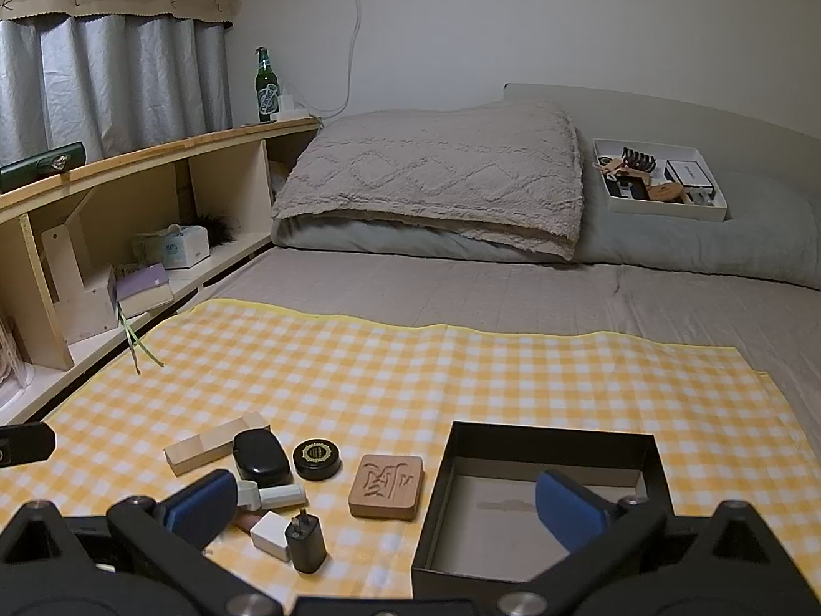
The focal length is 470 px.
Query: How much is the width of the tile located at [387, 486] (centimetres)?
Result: about 6.7 cm
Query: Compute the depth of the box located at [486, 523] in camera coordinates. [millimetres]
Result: about 402 mm
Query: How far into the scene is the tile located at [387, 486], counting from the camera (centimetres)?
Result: about 43.7 cm
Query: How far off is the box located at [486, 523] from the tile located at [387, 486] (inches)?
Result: about 4.0 in
